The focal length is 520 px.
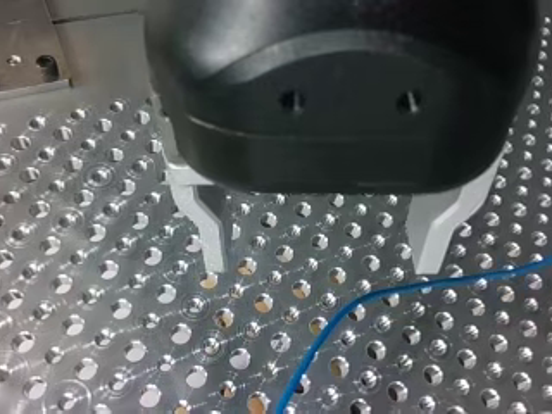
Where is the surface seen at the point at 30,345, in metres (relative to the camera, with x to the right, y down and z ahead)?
(-0.101, 0.057, 0.218)

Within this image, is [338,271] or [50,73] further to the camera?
[50,73]

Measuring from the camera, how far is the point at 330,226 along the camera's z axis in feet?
0.881

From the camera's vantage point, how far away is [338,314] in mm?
245

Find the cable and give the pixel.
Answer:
[401, 287]

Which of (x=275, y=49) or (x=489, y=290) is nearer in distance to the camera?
(x=275, y=49)

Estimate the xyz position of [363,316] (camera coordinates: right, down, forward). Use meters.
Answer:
(0.041, 0.052, 0.247)

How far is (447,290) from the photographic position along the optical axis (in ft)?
0.856

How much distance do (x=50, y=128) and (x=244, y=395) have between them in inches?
6.46

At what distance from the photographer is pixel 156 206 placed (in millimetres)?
258

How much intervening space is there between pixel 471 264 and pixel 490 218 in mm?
35

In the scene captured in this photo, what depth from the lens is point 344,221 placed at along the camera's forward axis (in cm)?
27.1

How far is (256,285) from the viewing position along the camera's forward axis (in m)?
0.246

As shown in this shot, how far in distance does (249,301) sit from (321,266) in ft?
0.133

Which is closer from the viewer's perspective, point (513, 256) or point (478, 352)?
point (478, 352)

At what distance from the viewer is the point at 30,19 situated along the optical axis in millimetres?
299

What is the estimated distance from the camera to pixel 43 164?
26.0cm

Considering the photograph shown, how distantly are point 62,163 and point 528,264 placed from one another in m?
0.245
